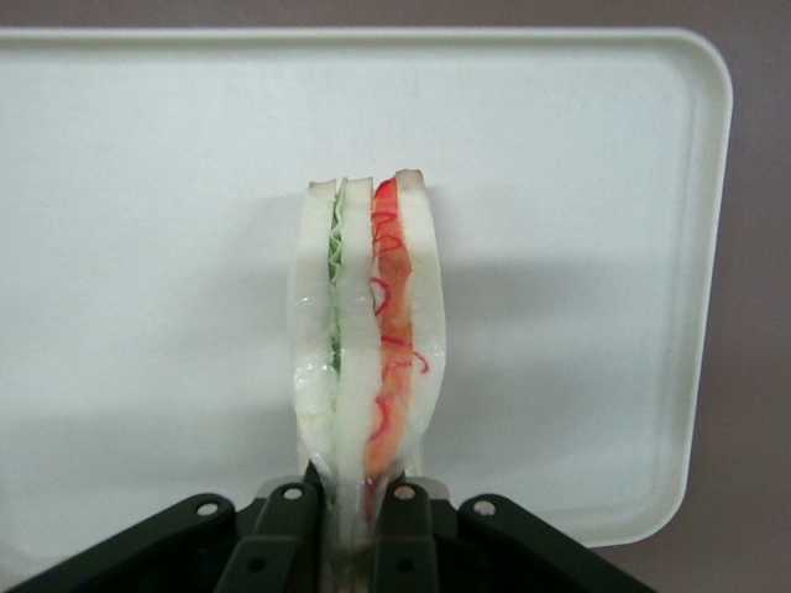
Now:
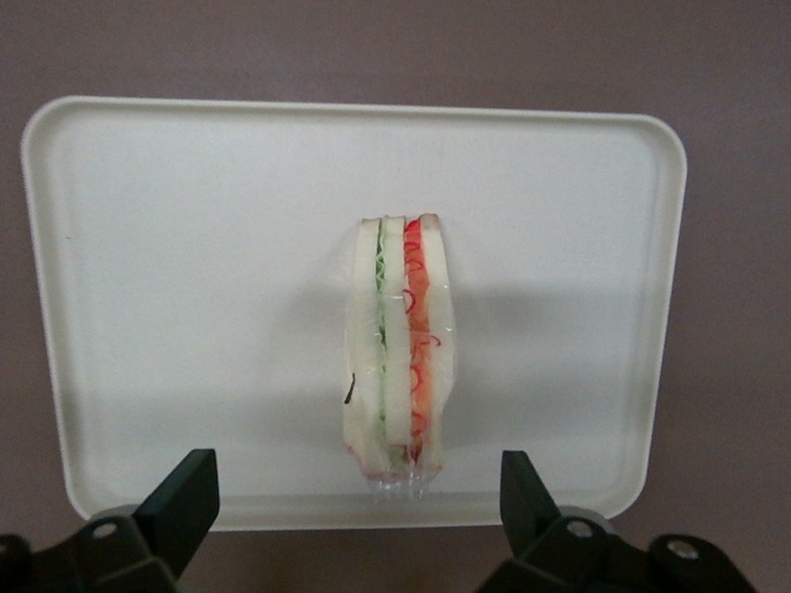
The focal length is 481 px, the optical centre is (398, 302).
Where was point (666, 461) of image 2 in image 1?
[709, 465]
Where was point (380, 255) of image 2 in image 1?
[335, 229]
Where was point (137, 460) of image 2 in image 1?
[54, 506]
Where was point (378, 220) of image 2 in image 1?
[333, 183]
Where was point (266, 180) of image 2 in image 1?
[187, 140]
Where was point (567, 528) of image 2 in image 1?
on the gripper
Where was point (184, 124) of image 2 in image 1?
[68, 66]
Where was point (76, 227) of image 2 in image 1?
out of view
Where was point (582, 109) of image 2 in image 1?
[596, 27]
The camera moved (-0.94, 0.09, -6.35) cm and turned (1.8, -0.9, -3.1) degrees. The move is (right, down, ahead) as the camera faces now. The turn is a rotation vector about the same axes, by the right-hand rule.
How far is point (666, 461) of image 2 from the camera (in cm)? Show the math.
In image 1: (709, 465)
Lens distortion: small
Without the rotation = (709, 465) rotated by (-1.8, 0.9, 3.1) degrees = (714, 501)
Parallax in x = 714 - 666 = 48 px
Pixels from centre = 714 - 398 = 316 px
Depth = (focal length · move right - pixels from centre · move ahead) / parallax = (481 · (-0.94) - 316 · (-6.35)) / 48 = (-452.14 - (-2006.6)) / 48 = 1554.46 / 48 = 32.4 cm
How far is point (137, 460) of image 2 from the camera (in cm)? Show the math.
In image 1: (54, 506)
Lens distortion: small
Without the rotation = (54, 506) rotated by (-1.8, 0.9, 3.1) degrees = (50, 503)
Parallax in x = 50 - 137 = -87 px
Pixels from centre = 50 - 398 = -348 px
Depth = (focal length · move right - pixels from centre · move ahead) / parallax = (481 · (-0.94) - (-348) · (-6.35)) / (-87) = (-452.14 - 2209.8) / (-87) = -2661.94 / (-87) = 30.6 cm
